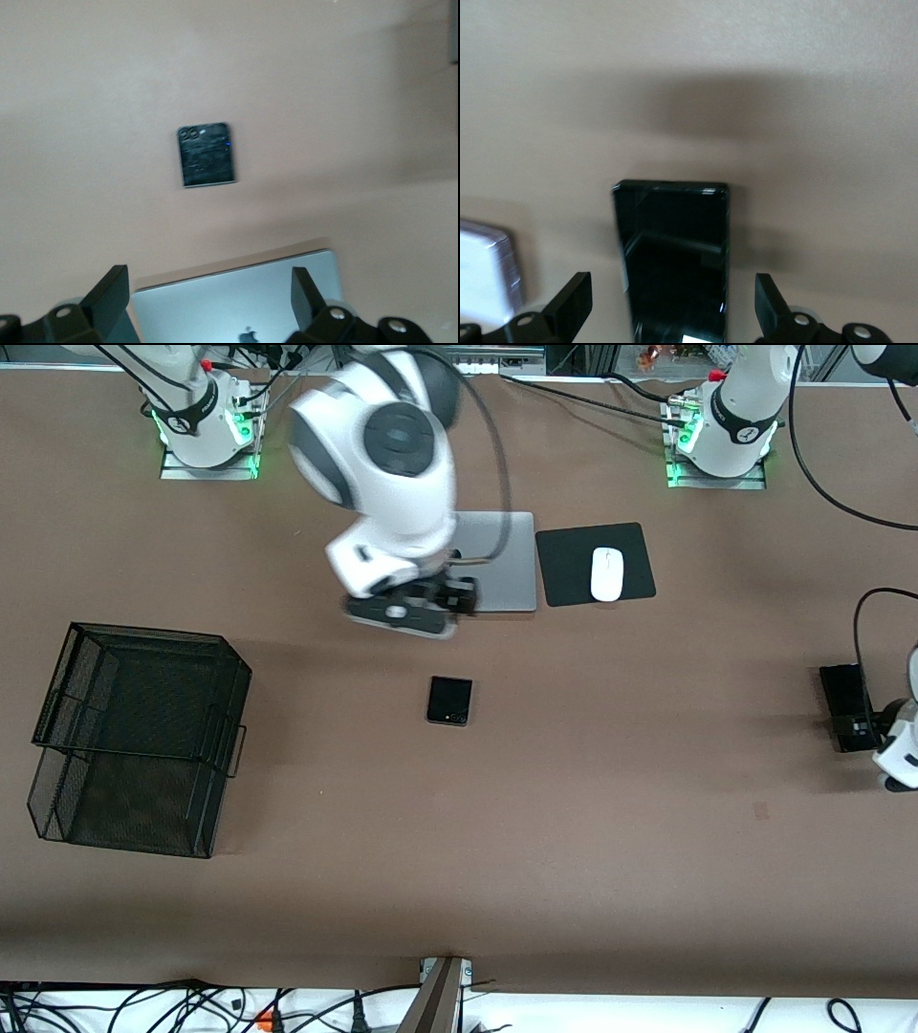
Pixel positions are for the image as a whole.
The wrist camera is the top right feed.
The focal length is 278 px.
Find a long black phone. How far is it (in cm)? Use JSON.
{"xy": [673, 256], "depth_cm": 17.1}
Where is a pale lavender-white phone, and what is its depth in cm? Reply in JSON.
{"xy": [487, 268], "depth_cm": 20.9}
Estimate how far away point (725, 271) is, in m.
0.171
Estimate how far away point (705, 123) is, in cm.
14.8
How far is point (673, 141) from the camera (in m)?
0.156
